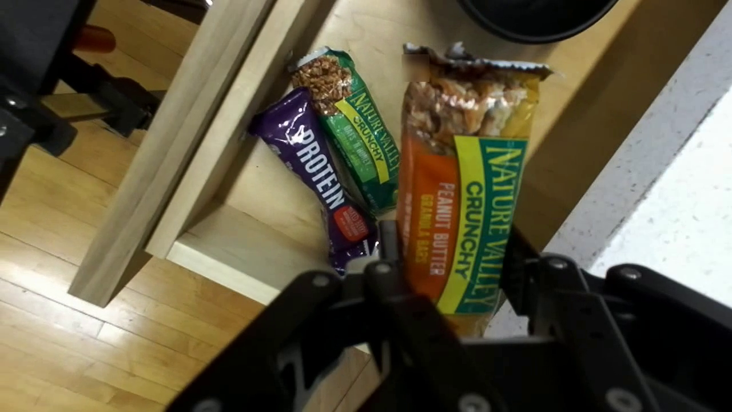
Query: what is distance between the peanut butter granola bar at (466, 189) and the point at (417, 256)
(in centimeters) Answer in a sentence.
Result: A string stretched from the peanut butter granola bar at (466, 189) to the point at (417, 256) would measure 2.9 centimeters.
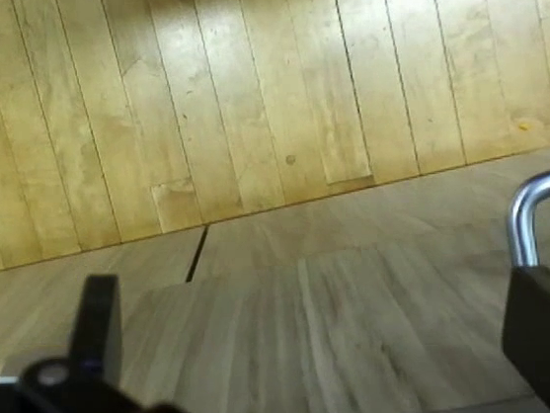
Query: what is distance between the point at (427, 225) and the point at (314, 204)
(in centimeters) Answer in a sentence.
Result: A string stretched from the point at (427, 225) to the point at (314, 204) would measure 24.7 centimeters.
